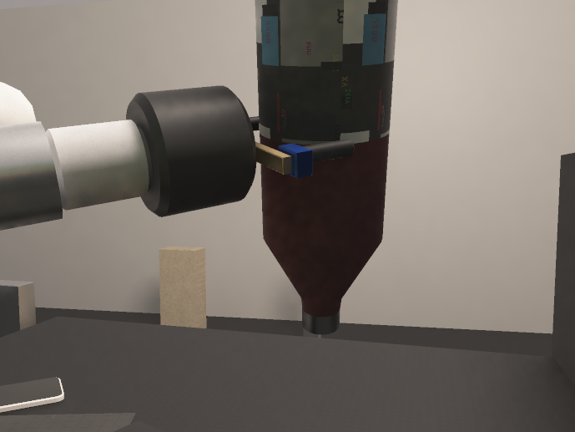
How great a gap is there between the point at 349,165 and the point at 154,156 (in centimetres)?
11.9

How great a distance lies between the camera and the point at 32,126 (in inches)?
9.97

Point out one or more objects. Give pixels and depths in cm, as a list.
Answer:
- bottle (325, 101): 30.1 cm

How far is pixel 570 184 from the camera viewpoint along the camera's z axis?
2.447 feet

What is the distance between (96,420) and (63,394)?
8.4 centimetres

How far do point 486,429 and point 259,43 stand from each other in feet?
1.610

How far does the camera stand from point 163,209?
0.929ft

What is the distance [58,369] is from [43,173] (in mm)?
603

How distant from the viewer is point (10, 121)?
37.1 centimetres

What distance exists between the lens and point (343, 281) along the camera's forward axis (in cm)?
36.3

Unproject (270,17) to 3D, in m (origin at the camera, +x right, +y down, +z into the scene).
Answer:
(-0.010, -0.115, 0.299)

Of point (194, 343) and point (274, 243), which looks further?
point (194, 343)

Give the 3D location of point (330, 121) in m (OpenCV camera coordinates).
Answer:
(0.026, -0.056, 0.306)

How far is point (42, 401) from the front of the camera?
622mm

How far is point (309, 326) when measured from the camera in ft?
1.299

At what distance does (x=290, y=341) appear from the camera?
88.6 centimetres
